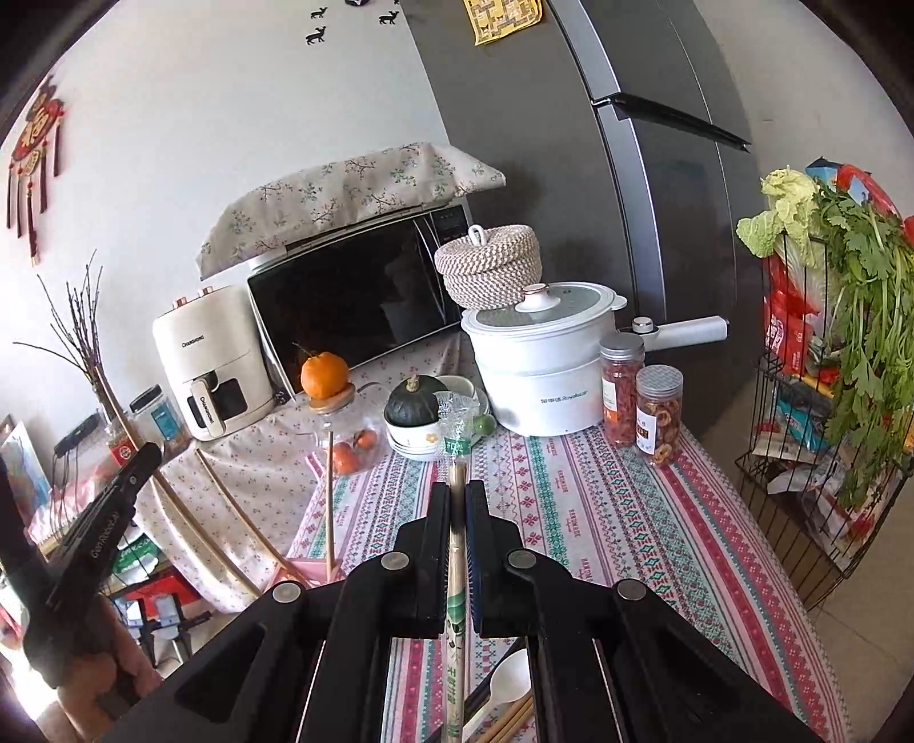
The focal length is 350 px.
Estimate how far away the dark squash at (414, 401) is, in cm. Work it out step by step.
Actual span ≈ 8.5 cm
Opposite edges: (407, 427), (423, 374)
Span in the image = sqrt((423 - 407)^2 + (427 - 374)^2) = 55 px
Depth = focal length * actual span / span in the image = 350 * 8.5 / 55 = 54.1 cm
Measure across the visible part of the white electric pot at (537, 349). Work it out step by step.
Actual span ≈ 21.6 cm
Opposite edges: (534, 285), (585, 427)
Span in the image = sqrt((585 - 534)^2 + (427 - 285)^2) = 151 px
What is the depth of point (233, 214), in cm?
43.7
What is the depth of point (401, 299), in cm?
66.6
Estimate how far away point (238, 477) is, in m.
0.64
